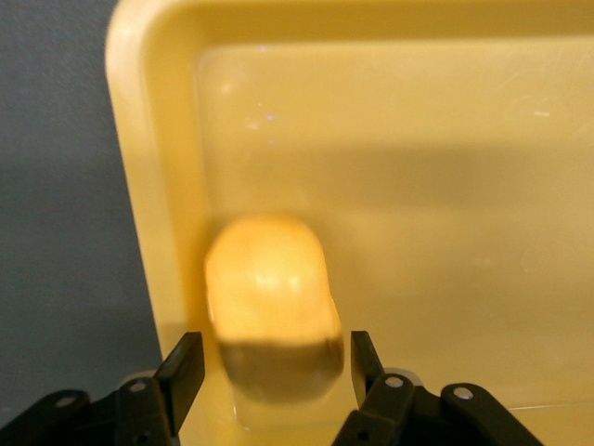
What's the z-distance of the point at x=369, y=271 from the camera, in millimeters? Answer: 190mm
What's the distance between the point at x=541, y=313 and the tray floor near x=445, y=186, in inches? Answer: 4.0in
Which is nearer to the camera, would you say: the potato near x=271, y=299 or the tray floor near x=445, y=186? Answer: The potato
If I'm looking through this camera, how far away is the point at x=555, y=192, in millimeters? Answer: 182mm
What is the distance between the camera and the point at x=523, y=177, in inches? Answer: 7.0in
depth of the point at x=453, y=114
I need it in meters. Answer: 0.166m
